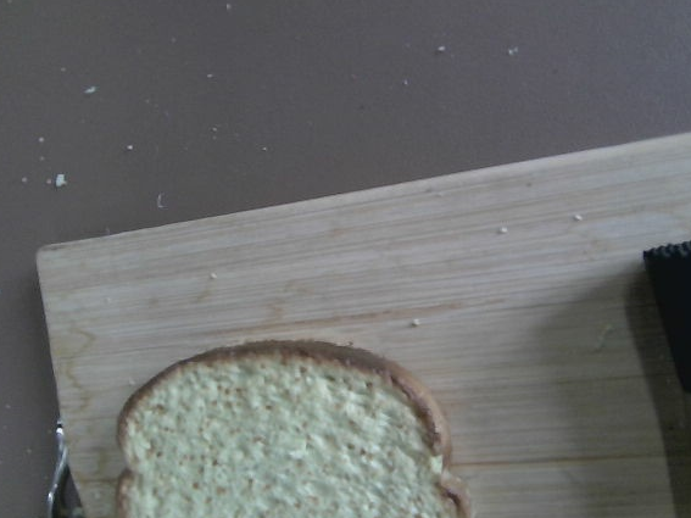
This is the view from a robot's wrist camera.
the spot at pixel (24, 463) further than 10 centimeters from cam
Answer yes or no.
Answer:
yes
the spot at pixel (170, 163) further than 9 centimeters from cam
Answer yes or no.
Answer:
yes
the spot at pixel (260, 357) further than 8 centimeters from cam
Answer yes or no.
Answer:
yes
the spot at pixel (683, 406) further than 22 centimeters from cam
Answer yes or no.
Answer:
no
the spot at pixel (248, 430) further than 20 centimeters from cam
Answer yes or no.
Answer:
no
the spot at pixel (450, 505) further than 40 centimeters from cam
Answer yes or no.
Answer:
no
